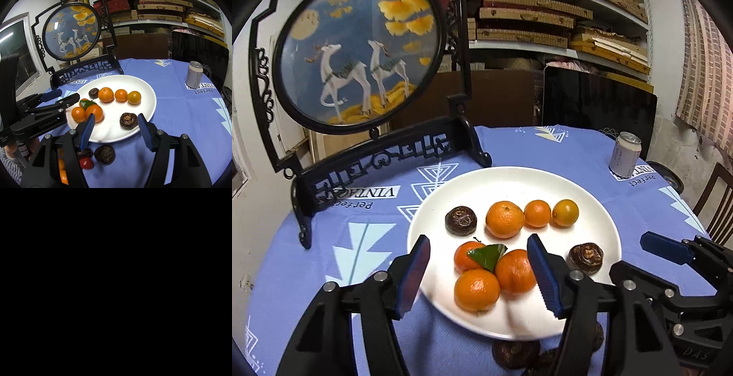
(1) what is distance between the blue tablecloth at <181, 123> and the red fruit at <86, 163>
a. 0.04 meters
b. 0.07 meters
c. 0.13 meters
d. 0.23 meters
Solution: d
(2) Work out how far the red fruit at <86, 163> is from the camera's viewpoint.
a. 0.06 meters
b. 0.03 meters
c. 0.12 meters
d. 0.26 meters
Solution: c
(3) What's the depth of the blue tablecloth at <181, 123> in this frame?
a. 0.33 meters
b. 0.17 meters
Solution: b
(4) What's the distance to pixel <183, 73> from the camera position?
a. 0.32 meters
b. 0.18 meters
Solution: a
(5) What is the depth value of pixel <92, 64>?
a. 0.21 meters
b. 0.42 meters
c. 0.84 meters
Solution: b
